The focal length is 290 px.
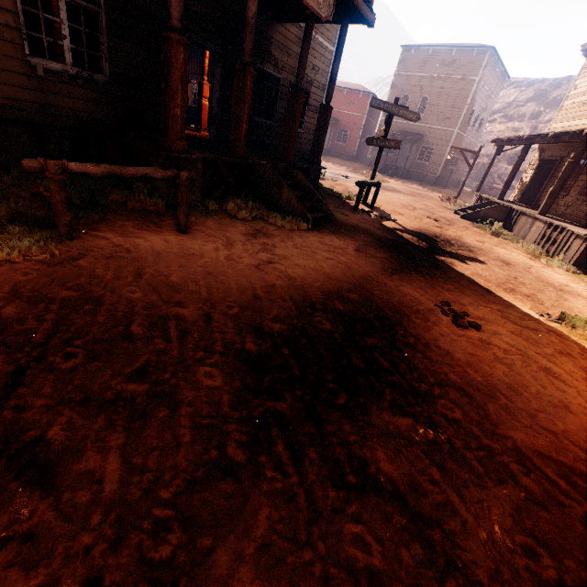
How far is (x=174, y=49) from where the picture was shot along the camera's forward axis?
15.0 ft

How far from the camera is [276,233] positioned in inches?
222

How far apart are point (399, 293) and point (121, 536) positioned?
4022 mm

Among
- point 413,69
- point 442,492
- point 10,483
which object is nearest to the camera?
point 10,483

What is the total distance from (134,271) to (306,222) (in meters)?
4.13

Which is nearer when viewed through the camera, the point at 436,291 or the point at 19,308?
the point at 19,308

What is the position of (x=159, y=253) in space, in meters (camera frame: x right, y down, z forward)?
(-1.78, -0.53, 3.88)

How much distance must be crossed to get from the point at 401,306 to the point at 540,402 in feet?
5.65

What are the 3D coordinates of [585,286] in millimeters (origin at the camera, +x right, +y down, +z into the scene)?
(7123, -168, 7156)

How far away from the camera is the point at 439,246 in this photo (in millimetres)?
7645

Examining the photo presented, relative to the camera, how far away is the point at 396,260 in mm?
5762

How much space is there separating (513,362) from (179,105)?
20.3 ft

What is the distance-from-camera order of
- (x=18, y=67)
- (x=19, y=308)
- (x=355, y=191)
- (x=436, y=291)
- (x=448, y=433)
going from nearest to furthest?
(x=448, y=433)
(x=19, y=308)
(x=436, y=291)
(x=18, y=67)
(x=355, y=191)

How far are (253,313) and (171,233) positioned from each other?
2277mm

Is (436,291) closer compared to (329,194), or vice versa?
(436,291)

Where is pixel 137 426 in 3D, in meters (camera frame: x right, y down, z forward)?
(-0.95, 0.81, 1.79)

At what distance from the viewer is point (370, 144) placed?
32.4 ft

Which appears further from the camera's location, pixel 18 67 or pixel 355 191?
pixel 355 191

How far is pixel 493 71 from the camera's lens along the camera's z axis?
2673 cm

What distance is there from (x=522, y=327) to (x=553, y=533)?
3.15 meters

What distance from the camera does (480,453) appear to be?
2.14 meters

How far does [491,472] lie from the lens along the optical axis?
6.64 ft

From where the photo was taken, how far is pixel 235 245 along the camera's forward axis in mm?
4605
